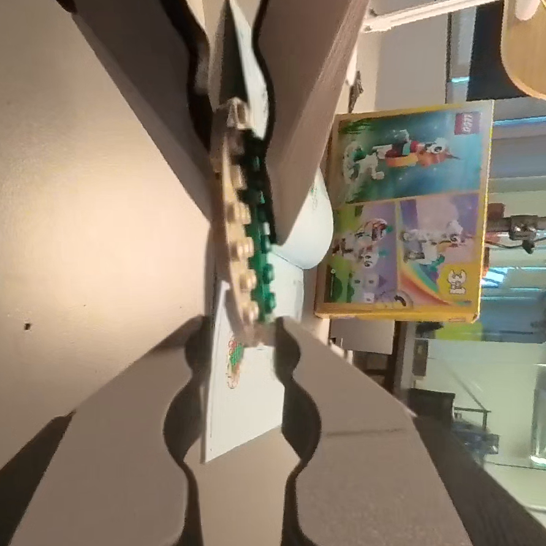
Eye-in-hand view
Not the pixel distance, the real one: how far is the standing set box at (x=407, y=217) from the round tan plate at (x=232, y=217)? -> In the real scene, the standing set box at (x=407, y=217) and the round tan plate at (x=232, y=217) are separated by 38.2 centimetres, point to point.
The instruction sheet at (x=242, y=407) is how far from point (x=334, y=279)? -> Measured in 3D, the distance from point (x=334, y=279) to the instruction sheet at (x=242, y=407) is 20.8 centimetres.
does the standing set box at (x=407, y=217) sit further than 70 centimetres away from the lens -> nope
